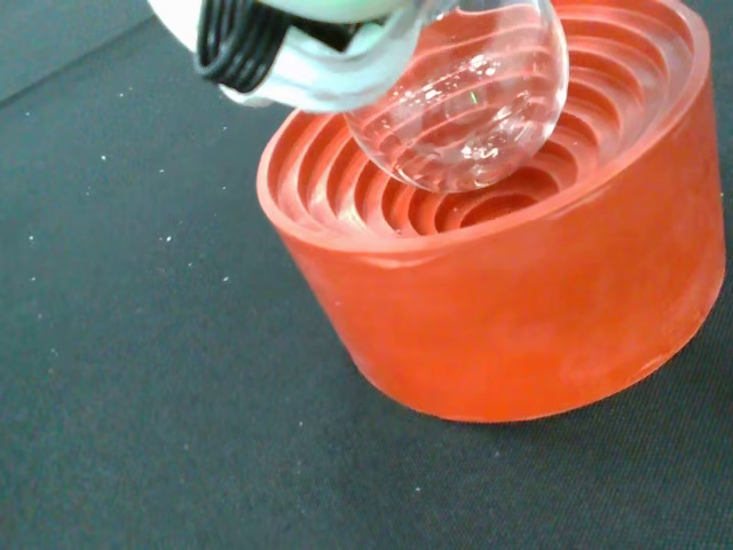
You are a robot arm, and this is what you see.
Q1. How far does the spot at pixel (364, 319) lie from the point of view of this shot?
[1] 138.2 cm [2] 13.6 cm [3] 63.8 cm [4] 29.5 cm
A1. [2] 13.6 cm

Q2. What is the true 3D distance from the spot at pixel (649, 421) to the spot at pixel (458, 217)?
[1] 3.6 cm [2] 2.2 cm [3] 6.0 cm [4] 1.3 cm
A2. [3] 6.0 cm

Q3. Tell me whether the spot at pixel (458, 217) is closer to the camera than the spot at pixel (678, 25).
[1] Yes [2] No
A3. [2] No

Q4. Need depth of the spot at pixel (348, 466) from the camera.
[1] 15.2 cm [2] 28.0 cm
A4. [1] 15.2 cm

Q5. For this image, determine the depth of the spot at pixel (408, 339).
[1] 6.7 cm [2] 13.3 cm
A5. [2] 13.3 cm

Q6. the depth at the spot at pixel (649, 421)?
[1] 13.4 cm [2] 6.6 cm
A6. [1] 13.4 cm

